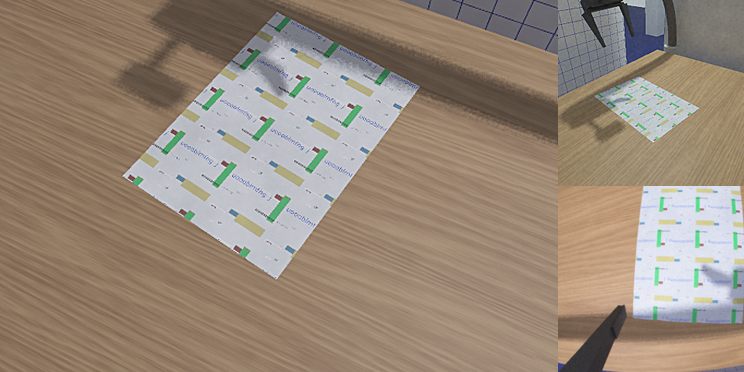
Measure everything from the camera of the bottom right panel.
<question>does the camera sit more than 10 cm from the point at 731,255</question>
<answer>Yes.</answer>
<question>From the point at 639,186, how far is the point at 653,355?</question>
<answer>35.8 cm.</answer>
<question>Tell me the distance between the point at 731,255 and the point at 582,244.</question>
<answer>31.8 cm.</answer>
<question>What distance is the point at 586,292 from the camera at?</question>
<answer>36.0 cm.</answer>
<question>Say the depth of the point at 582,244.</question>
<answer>36.9 cm.</answer>
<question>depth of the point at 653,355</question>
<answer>31.9 cm.</answer>
